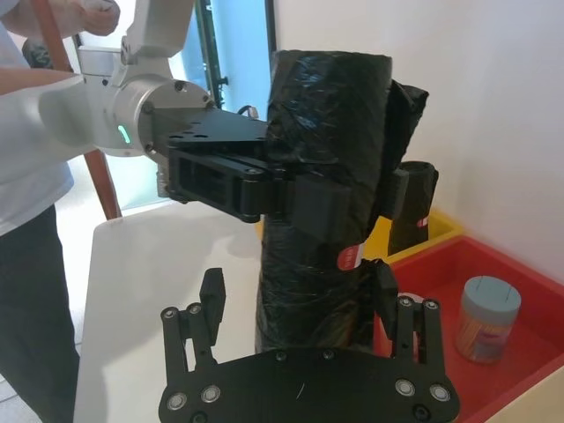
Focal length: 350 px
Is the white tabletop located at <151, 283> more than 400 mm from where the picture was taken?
yep
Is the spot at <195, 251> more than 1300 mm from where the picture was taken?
nope
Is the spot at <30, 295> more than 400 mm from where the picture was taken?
yep
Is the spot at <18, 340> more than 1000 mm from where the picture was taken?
nope
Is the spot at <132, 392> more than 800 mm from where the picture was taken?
nope
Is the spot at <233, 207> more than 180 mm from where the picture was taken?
nope
